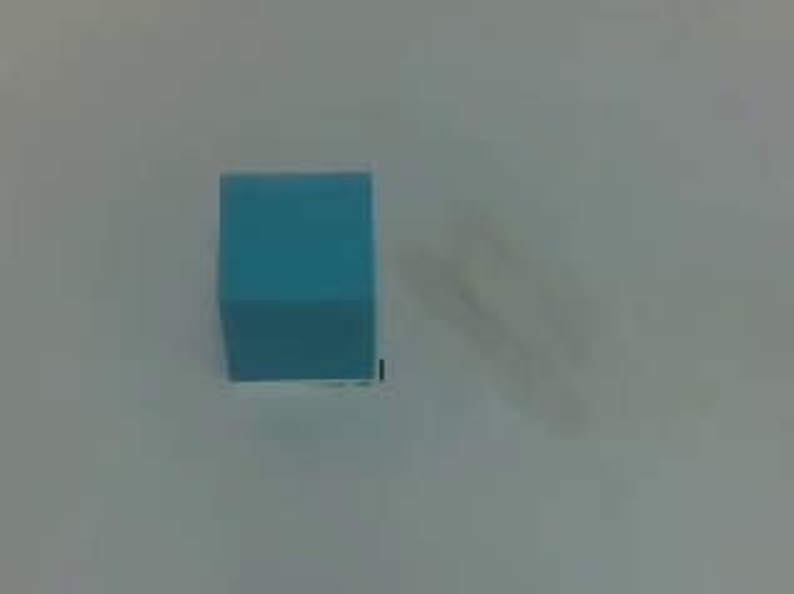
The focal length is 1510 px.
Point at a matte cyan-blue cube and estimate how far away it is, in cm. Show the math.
Pixel: (295, 273)
Edges: (300, 173), (300, 383)
Span in pixels = 383 - 173 = 210 px
Physical span ≈ 5.6 cm
Depth = focal length × physical span / span in pixels = 1510 × 5.6 / 210 = 40.3 cm
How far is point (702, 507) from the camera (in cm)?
38.7
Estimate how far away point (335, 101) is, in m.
0.462
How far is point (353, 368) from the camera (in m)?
0.401
